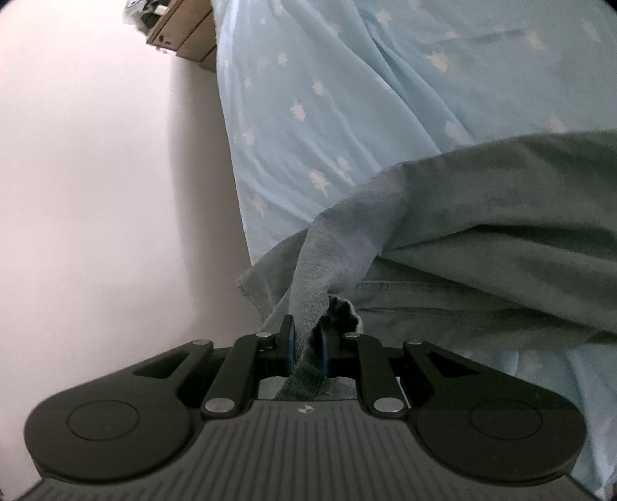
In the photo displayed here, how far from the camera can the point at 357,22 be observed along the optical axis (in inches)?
13.20

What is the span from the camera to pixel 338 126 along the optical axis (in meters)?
0.375

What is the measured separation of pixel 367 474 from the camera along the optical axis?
0.125 feet

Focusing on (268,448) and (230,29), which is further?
(230,29)

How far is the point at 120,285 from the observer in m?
0.674

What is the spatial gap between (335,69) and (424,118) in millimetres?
169

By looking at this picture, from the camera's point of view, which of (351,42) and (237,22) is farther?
(237,22)

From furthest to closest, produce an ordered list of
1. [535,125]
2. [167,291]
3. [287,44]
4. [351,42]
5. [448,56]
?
1. [167,291]
2. [287,44]
3. [351,42]
4. [448,56]
5. [535,125]

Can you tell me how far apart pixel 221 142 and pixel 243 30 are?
63.9 cm

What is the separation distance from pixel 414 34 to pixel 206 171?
894 millimetres

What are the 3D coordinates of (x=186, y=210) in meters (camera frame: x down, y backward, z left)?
(-0.157, -0.905, 0.410)

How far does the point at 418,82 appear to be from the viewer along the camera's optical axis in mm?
298

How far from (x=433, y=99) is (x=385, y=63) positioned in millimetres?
91

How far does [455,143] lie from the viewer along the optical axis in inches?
11.09

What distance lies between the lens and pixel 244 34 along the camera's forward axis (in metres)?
0.489

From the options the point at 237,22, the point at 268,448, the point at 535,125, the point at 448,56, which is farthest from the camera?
the point at 237,22

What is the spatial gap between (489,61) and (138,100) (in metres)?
1.064

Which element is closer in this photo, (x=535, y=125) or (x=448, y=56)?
(x=535, y=125)

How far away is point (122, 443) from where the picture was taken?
0.037 m

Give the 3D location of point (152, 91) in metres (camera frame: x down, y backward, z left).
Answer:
(-0.634, -0.854, 0.592)

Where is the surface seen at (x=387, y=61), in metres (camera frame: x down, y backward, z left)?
(-0.269, -0.318, -0.112)

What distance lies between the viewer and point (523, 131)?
0.230 metres

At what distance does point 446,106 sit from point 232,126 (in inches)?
15.82
